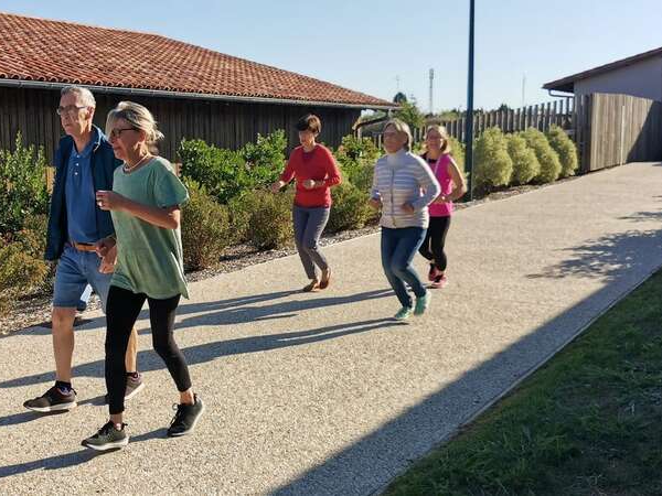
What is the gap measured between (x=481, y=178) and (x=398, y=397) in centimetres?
1458

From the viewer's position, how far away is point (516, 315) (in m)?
7.17

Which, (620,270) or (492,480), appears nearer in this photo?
(492,480)

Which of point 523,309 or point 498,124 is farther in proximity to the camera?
point 498,124

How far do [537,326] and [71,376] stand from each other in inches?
145

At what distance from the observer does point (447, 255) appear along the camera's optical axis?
408 inches

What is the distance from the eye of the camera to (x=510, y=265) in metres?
9.61

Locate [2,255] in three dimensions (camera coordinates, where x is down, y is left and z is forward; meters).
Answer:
(0.06, 2.98, 7.37)

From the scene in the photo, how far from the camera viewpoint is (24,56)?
13.5 meters

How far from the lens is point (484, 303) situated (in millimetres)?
7657

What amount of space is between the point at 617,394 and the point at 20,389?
11.9 ft

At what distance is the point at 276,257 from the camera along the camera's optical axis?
1063 centimetres

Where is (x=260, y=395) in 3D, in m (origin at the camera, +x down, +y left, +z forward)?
(0.91, 0.43, 5.07)

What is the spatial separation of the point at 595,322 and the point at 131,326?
4.00m

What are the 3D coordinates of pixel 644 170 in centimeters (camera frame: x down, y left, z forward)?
(-217, -873, 2349)

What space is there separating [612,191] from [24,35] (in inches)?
489

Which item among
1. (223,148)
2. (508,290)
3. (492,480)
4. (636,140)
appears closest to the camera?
(492,480)

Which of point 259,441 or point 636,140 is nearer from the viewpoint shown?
point 259,441

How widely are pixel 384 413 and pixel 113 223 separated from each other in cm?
186

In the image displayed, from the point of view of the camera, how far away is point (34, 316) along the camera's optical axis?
7.43 m

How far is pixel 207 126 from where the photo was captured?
16461 millimetres

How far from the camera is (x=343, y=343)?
248 inches

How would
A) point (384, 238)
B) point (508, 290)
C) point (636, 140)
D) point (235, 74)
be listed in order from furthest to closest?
point (636, 140) → point (235, 74) → point (508, 290) → point (384, 238)
